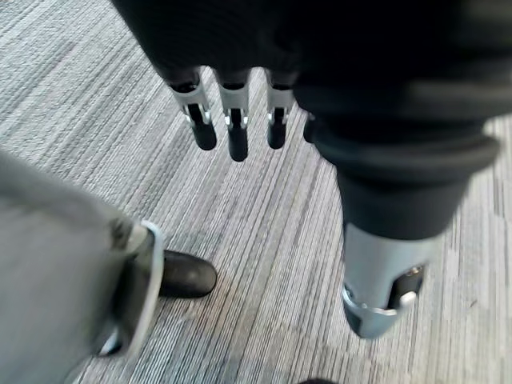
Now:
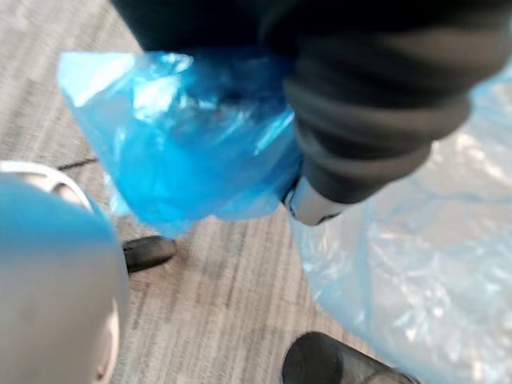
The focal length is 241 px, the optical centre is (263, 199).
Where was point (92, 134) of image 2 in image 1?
moved
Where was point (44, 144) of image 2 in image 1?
[9, 62]
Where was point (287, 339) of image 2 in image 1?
out of view
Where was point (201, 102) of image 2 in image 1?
out of view
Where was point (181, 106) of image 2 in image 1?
out of view
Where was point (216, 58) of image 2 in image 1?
moved
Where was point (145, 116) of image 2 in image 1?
out of view
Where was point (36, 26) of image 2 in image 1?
out of view
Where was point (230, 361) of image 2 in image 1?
out of view
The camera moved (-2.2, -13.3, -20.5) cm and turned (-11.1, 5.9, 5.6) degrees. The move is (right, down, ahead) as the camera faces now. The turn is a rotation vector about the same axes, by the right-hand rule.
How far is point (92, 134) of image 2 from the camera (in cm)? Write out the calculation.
In image 1: it moved, so can't triangulate
Estimated depth: about 7.6 cm
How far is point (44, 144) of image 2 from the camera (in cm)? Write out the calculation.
In image 1: (9, 62)
Lens distortion: too large to triangulate
Estimated depth: about 49.8 cm
